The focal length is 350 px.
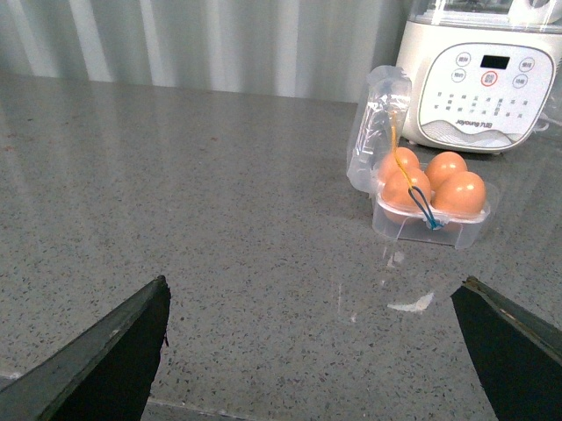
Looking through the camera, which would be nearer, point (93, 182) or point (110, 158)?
point (93, 182)

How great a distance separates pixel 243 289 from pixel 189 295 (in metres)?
0.041

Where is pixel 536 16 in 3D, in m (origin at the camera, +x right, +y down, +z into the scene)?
(0.328, -0.257, 0.448)

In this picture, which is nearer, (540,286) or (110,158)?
(540,286)

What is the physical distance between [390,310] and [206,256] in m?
0.155

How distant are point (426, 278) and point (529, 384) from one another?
0.739 ft

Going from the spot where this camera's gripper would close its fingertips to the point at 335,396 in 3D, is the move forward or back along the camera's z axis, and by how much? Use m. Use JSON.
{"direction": "forward", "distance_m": 0.101}

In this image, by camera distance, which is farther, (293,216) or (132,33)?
(132,33)

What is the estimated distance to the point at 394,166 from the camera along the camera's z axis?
338mm

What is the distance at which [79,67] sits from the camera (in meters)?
0.802

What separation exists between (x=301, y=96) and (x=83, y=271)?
61.6cm

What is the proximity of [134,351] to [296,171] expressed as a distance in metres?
0.385

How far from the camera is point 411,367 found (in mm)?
220

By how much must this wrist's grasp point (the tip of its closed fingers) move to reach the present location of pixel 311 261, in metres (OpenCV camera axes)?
(0.017, 0.018, 0.200)

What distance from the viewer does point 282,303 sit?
0.260 meters

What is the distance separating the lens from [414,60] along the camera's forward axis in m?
0.485

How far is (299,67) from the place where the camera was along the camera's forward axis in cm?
74.0

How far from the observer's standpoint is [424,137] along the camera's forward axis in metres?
0.504

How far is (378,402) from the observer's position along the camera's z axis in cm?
20.0

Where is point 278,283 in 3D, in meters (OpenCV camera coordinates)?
(-0.001, 0.054, 0.278)

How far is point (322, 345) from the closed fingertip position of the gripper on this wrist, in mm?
146

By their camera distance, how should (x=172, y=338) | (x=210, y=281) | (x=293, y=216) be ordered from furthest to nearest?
(x=293, y=216) > (x=210, y=281) > (x=172, y=338)

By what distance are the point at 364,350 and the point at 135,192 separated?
293 mm

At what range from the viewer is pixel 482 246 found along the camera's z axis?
33.3 cm

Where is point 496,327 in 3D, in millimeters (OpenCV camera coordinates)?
(52, 27, 84)

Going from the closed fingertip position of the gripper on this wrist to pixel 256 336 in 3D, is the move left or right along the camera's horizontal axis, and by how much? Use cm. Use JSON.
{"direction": "left", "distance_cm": 2.5}

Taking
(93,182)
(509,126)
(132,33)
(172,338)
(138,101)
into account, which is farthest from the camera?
(132,33)
